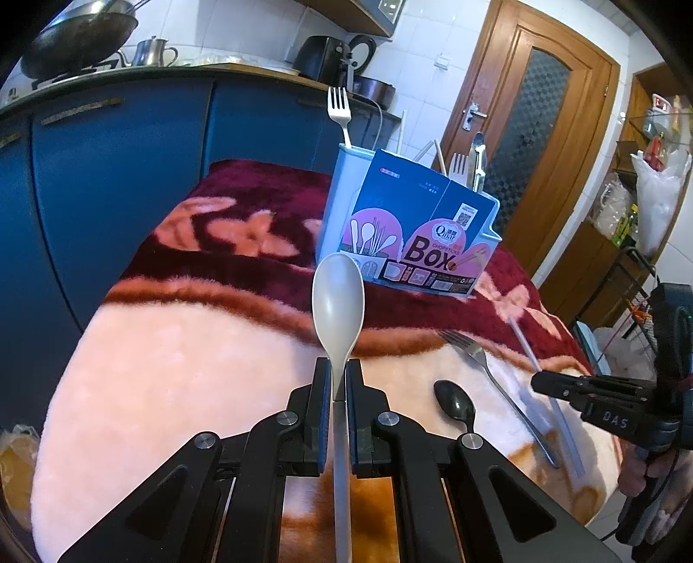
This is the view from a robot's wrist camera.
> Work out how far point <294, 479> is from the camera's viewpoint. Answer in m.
Point <294, 479> sits about 0.110m away.
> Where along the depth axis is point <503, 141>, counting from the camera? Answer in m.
Roughly 1.068m.
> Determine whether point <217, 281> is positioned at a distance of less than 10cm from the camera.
No.
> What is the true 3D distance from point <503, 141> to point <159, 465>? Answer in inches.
65.4in
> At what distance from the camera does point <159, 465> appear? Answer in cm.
9.0cm, roughly.
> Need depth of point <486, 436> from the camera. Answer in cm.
Point <486, 436> sits about 15.1cm away.
